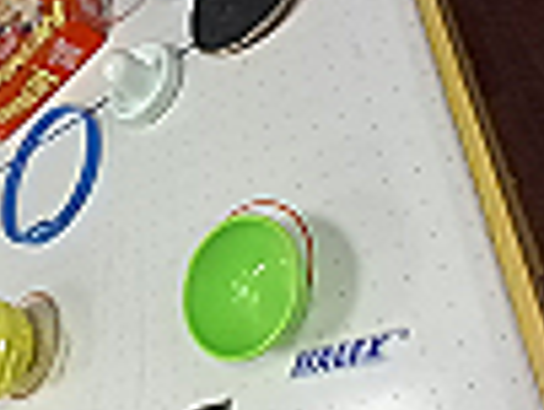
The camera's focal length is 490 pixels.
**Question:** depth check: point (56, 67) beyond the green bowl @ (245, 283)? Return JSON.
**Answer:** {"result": true}

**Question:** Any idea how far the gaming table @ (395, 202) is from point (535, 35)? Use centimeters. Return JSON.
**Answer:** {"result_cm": 99.1}

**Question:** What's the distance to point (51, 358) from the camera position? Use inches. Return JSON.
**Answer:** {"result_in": 22.1}

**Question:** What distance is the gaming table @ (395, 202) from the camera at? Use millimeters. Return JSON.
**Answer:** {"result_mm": 359}

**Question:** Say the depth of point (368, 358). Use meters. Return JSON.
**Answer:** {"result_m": 0.337}

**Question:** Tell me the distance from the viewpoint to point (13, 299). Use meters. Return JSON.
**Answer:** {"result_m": 0.653}

